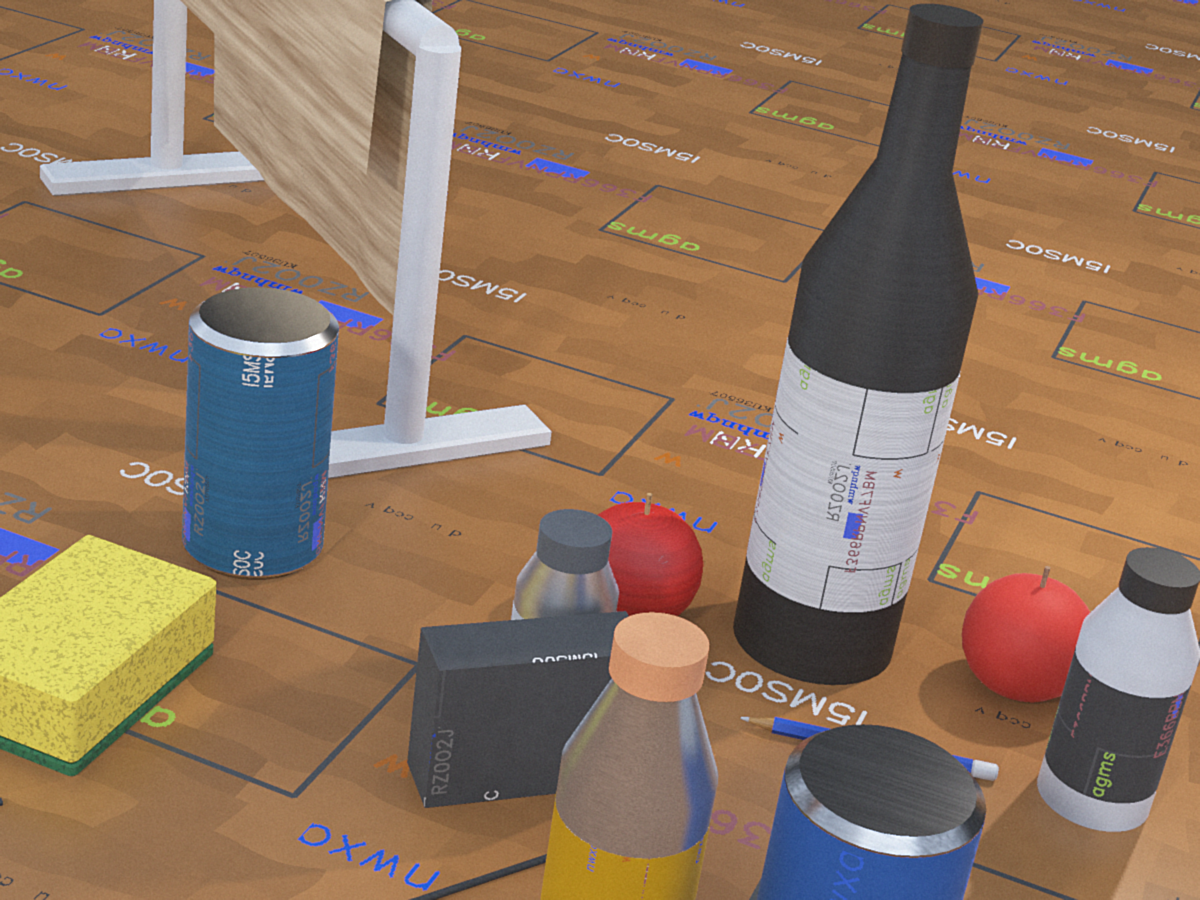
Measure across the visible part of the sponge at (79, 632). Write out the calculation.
True size ≈ 7.5 cm
Edge pixels: (30, 577), (148, 711)
Size in the image = √((148 - 30)² + (711 - 577)²) = 179 px
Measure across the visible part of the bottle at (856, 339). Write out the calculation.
True size ≈ 7.4 cm
Edge pixels: (790, 326), (962, 360)
Size in the image = √((962 - 790)² + (360 - 326)²) = 175 px
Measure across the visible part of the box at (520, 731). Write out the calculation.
True size ≈ 7.3 cm
Edge pixels: (512, 620), (526, 796)
Size in the image = √((526 - 512)² + (796 - 620)²) = 177 px
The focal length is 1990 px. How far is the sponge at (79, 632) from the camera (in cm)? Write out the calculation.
Distance = focal length · true size / size in the image = 1990 · 7.5 / 179 = 83.4 cm
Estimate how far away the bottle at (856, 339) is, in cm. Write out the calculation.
Distance = focal length · true size / size in the image = 1990 · 7.4 / 175 = 84.1 cm
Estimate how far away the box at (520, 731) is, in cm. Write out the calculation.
Distance = focal length · true size / size in the image = 1990 · 7.3 / 177 = 82.1 cm
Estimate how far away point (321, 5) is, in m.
1.021
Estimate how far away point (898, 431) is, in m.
0.843
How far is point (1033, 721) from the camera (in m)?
0.900
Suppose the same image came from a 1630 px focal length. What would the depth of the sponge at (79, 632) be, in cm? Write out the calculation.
Distance = focal length · true size / size in the image = 1630 · 7.5 / 179 = 68.3 cm
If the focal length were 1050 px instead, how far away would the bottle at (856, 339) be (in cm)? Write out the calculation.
Distance = focal length · true size / size in the image = 1050 · 7.4 / 175 = 44.4 cm
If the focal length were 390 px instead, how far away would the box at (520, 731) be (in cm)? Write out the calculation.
Distance = focal length · true size / size in the image = 390 · 7.3 / 177 = 16.1 cm
